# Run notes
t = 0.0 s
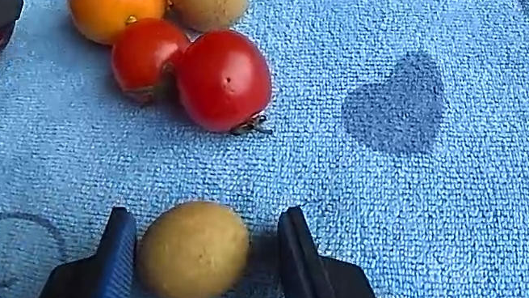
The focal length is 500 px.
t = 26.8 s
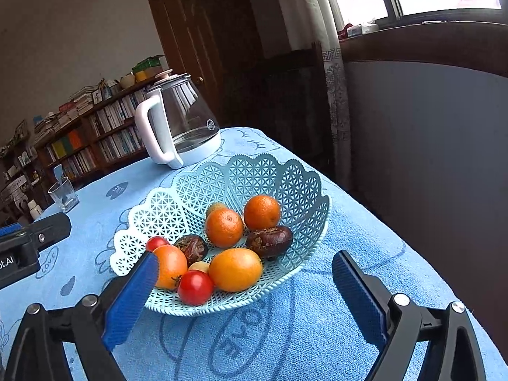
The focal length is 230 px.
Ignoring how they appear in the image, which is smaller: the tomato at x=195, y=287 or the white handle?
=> tomato
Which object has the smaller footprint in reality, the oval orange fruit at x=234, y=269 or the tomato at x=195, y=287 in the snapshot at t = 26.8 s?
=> tomato
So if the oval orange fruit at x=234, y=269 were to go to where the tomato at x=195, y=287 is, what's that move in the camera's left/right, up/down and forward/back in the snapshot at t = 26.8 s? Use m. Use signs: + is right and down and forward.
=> (-0.029, +0.012, -0.011)
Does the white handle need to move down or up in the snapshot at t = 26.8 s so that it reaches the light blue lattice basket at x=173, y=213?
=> down
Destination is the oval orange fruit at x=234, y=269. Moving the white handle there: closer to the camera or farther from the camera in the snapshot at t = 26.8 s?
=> closer
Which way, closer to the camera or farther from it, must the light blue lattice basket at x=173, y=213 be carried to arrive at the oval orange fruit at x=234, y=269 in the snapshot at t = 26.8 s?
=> closer
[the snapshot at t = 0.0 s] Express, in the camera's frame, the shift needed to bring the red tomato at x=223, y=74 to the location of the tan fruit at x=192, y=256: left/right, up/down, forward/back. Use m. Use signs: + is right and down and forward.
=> (-0.008, +0.042, -0.028)
